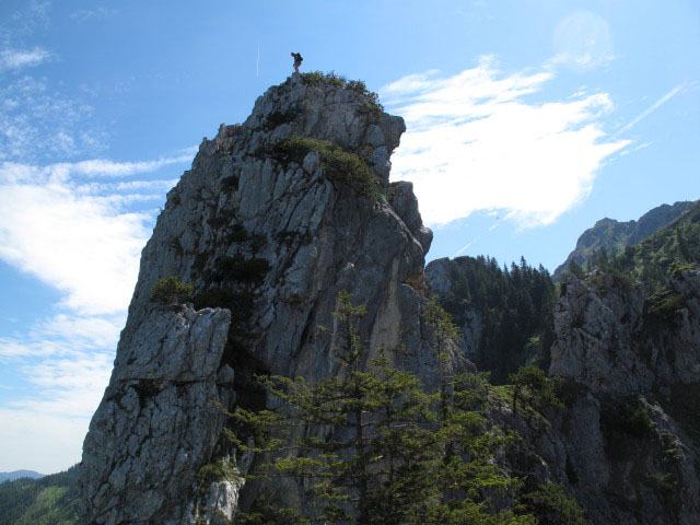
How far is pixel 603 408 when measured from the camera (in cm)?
5566

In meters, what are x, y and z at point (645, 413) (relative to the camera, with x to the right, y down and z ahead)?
(33.67, 17.24, 53.94)

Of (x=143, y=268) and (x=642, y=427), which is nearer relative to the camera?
(x=143, y=268)

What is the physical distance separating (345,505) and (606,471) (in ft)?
122

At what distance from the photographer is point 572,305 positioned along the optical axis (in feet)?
209

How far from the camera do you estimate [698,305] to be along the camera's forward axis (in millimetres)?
62656

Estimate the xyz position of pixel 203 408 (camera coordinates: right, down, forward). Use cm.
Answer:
(-791, 791, 2567)

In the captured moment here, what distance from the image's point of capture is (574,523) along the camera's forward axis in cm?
3944

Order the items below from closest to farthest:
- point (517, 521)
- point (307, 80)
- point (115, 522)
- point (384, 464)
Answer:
point (517, 521)
point (115, 522)
point (384, 464)
point (307, 80)

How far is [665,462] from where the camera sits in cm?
5175

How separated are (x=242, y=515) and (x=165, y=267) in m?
25.5

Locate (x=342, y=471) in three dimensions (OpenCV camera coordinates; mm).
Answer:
(-285, 8410, 19031)

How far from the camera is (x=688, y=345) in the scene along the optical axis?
60.2 m

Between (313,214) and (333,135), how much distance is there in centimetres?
1402

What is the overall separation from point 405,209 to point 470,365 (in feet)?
58.4

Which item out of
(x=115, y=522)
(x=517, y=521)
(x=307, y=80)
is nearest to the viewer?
(x=517, y=521)

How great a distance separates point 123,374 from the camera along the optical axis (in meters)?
25.7

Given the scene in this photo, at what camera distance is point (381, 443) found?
19.4 meters

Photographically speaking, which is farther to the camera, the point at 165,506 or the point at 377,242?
the point at 377,242

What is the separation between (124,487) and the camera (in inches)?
893

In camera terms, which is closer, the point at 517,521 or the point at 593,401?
the point at 517,521

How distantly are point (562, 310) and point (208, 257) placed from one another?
48592 millimetres

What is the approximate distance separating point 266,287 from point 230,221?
848cm
